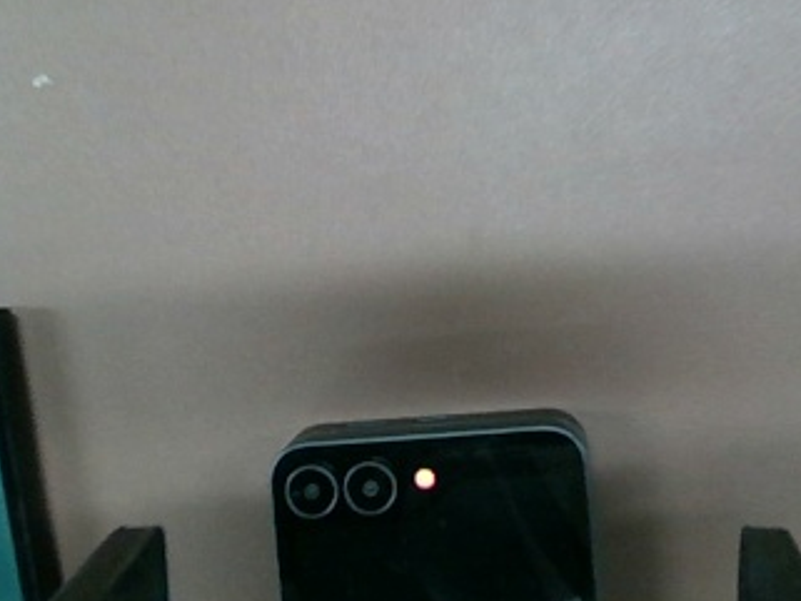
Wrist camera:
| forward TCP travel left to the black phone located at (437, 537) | 4.7 cm. |
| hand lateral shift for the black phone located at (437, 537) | Left: 0.7 cm. |
